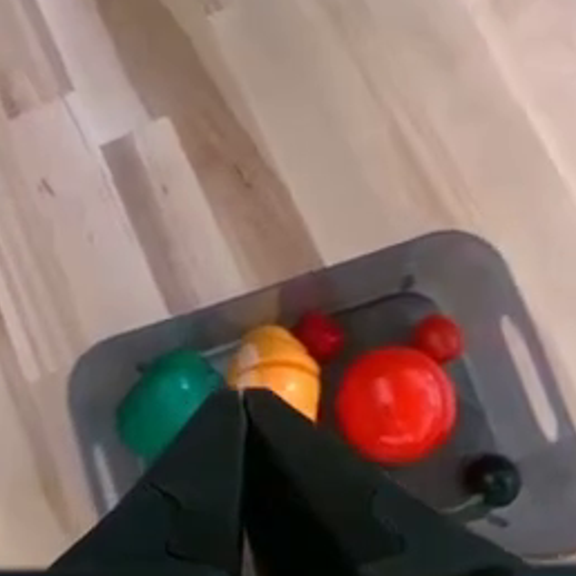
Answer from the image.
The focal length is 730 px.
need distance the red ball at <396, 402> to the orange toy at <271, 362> That's roughly 2.3 inches.
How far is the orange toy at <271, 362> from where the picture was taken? Roughly 13.3 inches.
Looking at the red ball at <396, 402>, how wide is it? roughly 2.1 inches
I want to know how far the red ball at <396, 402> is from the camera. It's 13.1 inches away.
